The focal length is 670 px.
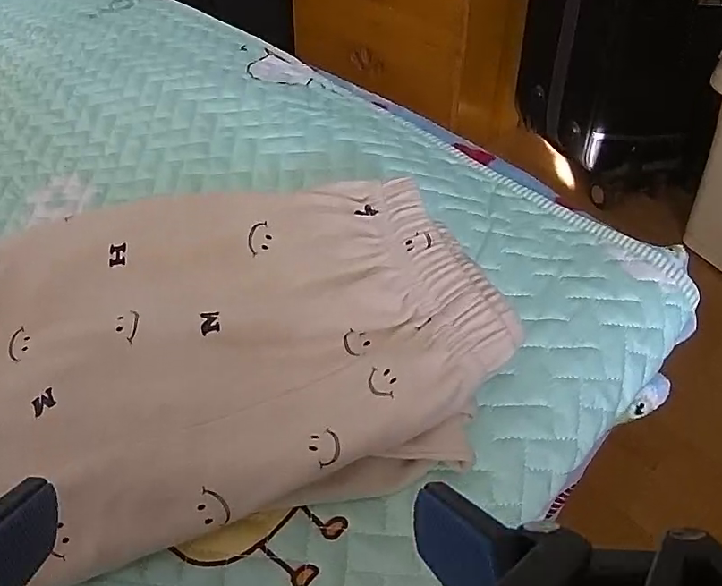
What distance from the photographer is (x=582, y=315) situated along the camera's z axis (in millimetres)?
329

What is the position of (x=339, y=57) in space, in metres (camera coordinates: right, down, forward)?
(-0.031, -0.466, 1.274)

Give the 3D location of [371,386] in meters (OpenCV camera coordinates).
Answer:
(0.004, 0.036, 0.259)

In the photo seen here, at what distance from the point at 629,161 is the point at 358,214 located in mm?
980

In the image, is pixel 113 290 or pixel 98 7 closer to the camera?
pixel 113 290

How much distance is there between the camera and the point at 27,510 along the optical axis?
0.335ft

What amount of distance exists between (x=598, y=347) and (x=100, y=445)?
0.235 meters

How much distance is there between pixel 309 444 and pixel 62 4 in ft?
1.751

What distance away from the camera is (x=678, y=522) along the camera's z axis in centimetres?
80.9

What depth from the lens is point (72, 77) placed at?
462 millimetres

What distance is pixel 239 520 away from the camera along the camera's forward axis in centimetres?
25.1

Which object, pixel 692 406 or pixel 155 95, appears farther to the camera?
pixel 692 406

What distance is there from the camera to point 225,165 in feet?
1.275

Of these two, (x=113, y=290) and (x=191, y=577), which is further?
(x=113, y=290)

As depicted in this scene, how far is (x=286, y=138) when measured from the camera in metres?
0.411

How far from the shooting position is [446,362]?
26.4cm

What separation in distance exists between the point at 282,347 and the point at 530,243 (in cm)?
16.4

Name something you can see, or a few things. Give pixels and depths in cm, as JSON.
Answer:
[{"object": "trousers", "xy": [203, 367], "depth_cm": 26.9}, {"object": "black suitcase", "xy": [632, 36], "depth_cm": 96.6}]
